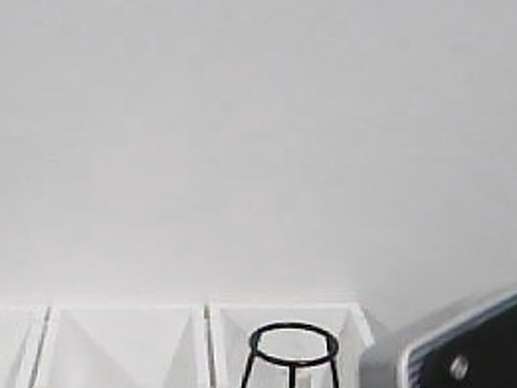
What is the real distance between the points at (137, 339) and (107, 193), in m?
0.153
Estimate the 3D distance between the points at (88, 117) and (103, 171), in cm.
5.3
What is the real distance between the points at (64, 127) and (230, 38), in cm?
17.4
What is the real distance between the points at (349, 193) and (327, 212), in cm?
2.9
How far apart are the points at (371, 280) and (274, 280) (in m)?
0.098
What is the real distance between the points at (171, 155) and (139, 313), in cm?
16.4
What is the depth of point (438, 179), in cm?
94.1
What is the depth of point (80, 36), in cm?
87.9
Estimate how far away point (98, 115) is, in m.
0.910
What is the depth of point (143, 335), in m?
0.991
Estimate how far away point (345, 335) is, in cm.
97.9
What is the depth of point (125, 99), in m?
0.905
